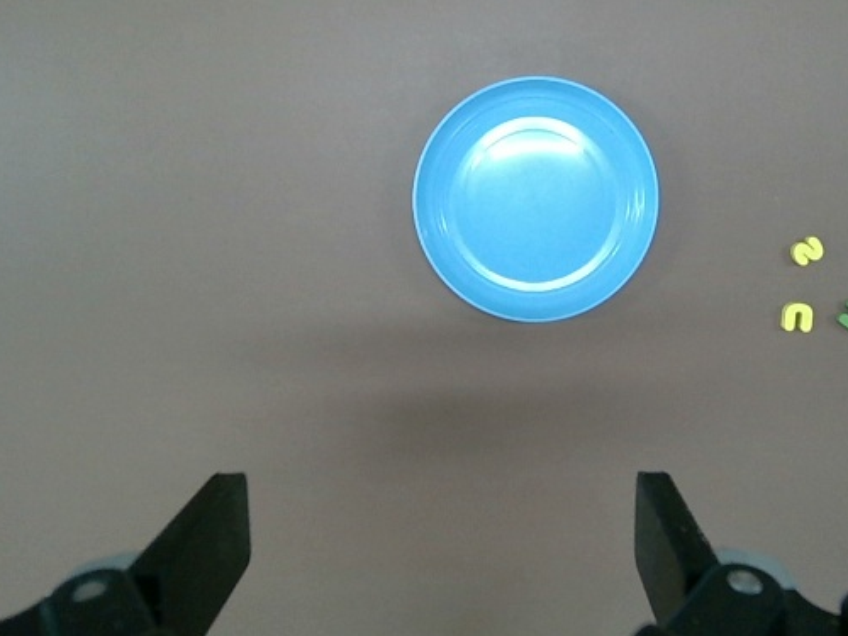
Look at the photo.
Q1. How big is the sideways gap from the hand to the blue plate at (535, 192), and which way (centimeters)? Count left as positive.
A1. -5.1

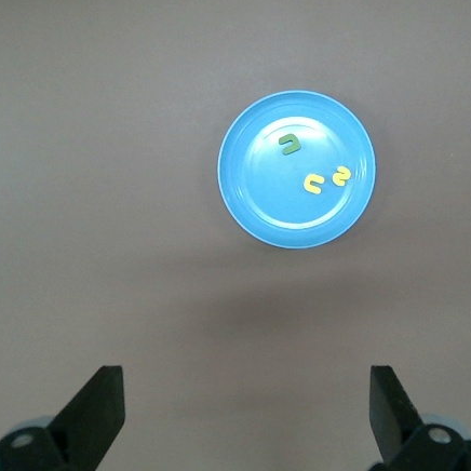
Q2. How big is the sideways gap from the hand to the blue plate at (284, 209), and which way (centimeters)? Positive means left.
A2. -2.3

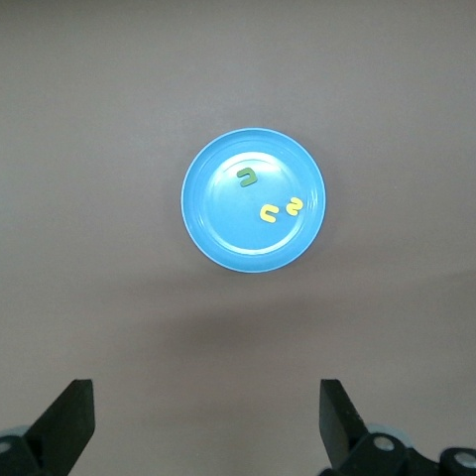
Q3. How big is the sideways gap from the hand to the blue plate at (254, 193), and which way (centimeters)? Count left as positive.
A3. -4.1

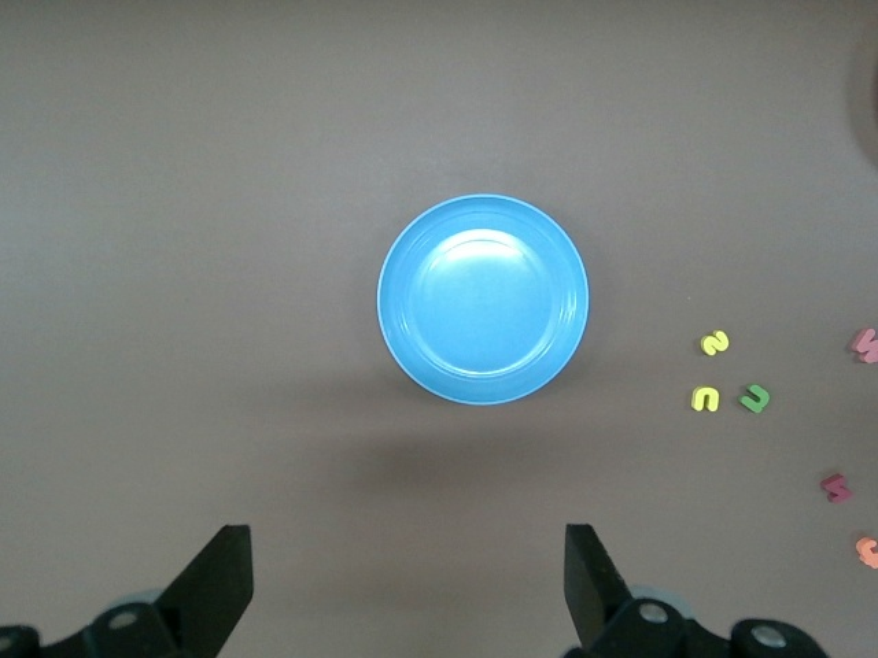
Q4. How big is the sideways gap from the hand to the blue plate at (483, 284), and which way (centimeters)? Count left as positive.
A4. -4.8

